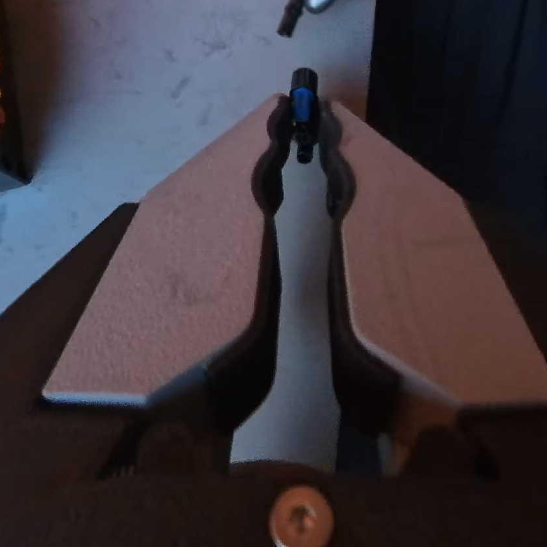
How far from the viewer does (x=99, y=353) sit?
0.075 metres

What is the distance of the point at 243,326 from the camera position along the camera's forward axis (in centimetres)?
7.7

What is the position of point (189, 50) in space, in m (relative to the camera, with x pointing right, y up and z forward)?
(-0.028, 0.073, 0.163)

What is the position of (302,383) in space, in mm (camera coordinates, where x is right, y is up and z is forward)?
(8, -27, 152)

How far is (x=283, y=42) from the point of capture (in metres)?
0.158

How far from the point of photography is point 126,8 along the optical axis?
16.7 centimetres

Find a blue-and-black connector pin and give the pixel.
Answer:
[301,112]

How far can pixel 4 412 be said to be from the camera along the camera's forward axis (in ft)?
0.231

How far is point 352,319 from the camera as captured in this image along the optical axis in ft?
0.252

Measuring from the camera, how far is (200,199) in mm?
97

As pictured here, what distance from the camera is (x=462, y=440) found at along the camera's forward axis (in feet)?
0.214

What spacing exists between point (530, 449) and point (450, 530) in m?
0.016
